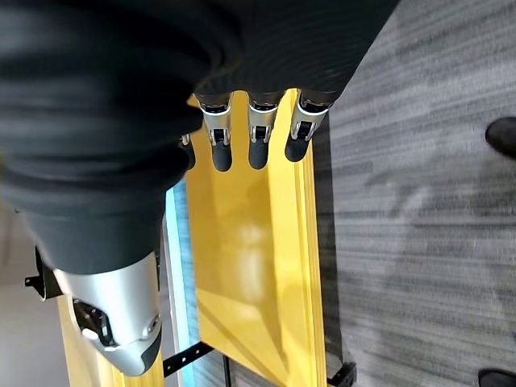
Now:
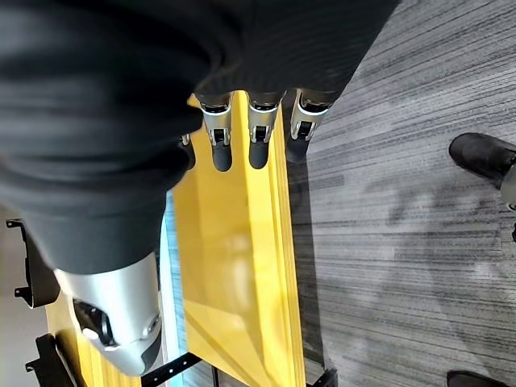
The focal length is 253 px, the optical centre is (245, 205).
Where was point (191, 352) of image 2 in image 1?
[203, 341]
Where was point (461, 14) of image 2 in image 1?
out of view
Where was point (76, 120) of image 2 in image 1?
on the gripper
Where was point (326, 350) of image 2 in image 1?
[346, 343]
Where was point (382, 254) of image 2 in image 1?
[413, 246]
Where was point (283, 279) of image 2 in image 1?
[307, 271]
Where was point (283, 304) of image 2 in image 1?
[307, 297]
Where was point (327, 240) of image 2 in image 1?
[351, 231]
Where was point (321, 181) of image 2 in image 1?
[346, 168]
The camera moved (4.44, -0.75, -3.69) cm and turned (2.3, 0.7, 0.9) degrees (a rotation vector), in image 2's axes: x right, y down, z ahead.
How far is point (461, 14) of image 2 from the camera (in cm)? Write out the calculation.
In image 1: out of view, so can't triangulate
Estimated depth ≈ 48.2 cm
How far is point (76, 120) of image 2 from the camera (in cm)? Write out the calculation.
In image 1: it moves with the camera, so can't triangulate
Estimated depth ≈ 4.6 cm
